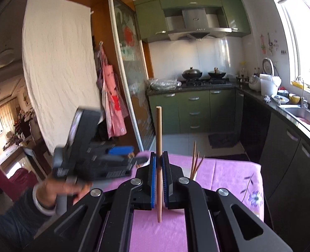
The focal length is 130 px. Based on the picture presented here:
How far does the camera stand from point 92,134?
162 millimetres

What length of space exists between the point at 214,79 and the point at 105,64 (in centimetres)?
159.0

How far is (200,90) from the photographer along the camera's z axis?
1622 mm

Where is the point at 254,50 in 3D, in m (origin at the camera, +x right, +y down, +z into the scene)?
(1.522, -1.160, 1.253)

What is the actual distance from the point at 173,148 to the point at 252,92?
4.272ft

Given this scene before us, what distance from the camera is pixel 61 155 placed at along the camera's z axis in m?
0.14

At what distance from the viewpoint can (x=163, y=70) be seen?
2.09 meters

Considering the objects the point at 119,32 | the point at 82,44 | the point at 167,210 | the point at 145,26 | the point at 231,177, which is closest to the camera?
the point at 167,210

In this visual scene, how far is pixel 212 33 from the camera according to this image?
1407mm

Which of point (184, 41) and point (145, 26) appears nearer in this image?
point (145, 26)

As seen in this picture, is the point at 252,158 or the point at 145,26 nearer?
the point at 252,158

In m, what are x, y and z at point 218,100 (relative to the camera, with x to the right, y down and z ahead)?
(0.894, -0.359, 1.607)

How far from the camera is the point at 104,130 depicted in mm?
2289

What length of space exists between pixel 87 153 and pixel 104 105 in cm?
123.6

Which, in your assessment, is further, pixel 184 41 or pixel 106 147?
pixel 184 41

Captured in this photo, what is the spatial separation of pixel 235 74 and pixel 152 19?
5.419 feet

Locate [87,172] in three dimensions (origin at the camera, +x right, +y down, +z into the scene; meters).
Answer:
(-0.092, 0.063, 0.147)

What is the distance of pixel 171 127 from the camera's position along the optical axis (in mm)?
1997

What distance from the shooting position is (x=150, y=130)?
1.97 meters

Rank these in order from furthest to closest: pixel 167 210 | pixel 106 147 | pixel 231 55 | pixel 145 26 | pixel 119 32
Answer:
1. pixel 231 55
2. pixel 145 26
3. pixel 119 32
4. pixel 167 210
5. pixel 106 147

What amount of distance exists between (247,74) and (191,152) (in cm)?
165.0

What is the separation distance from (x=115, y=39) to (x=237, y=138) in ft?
6.57

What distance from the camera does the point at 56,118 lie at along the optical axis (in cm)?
76.2
